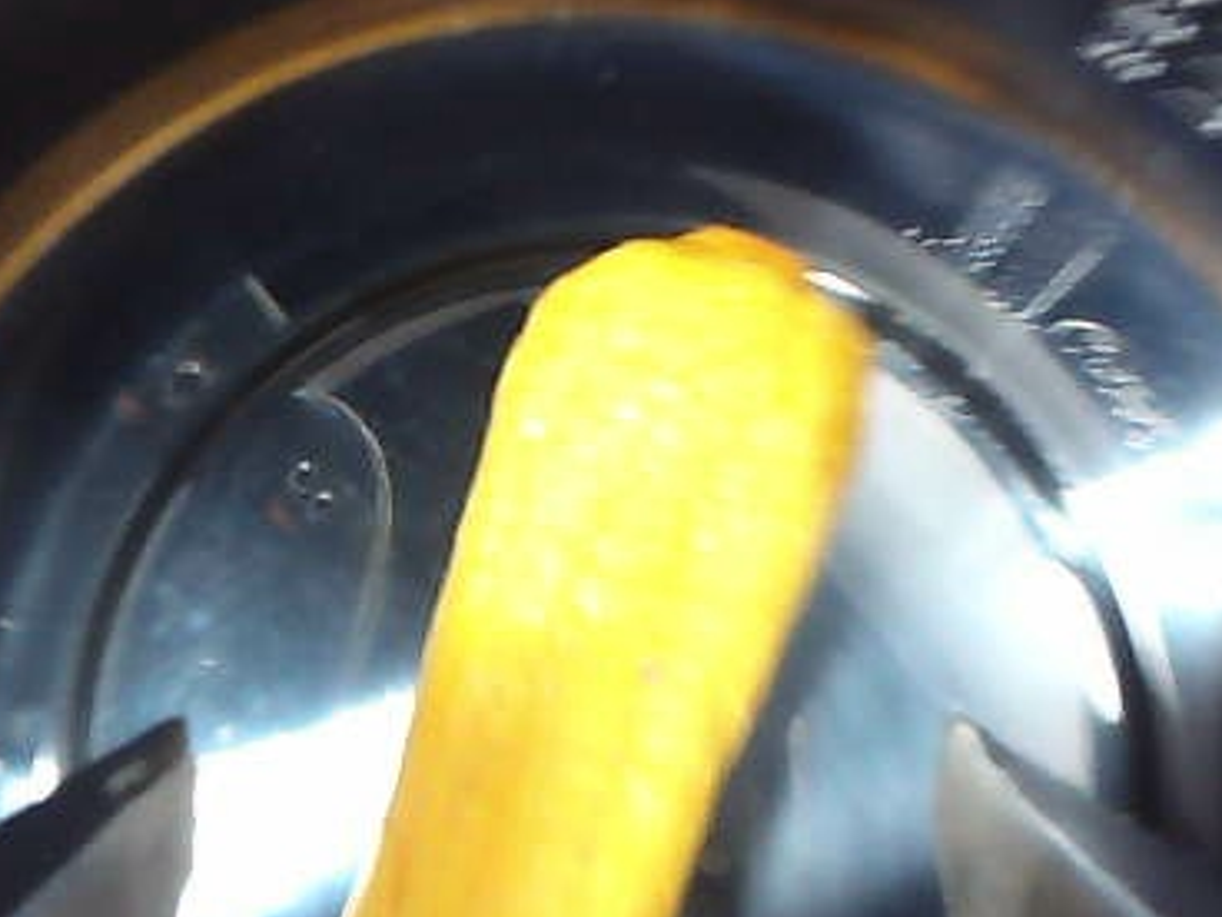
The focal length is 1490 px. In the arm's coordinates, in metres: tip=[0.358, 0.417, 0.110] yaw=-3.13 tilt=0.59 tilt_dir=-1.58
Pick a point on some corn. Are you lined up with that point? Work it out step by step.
Corn: pixel (599, 709)
Spot straight below the gripper: (569, 757)
Error right in the picture ≈ 0.003 m
Error up in the picture ≈ 0.005 m
Picture right, in the arm's axes = (cos(yaw), sin(yaw)) = (cos(-3.13), sin(-3.13)) = (-1.000, -0.012)
Picture up, in the arm's axes = (-sin(yaw), cos(yaw)) = (0.012, -1.000)
Move = error right × picture right + error up × picture up = 0.003 × (-1.000, -0.012) + 0.005 × (0.012, -1.000) = (-0.003, -0.005) m
New position = tip + move = (0.358, 0.417) + (-0.003, -0.005) = (0.355, 0.412) m
Length of the move = √((-0.003)² + (-0.005)²) = 0.006 m
Lined up (within 0.02 m)? 0.006 < 0.02, so yes
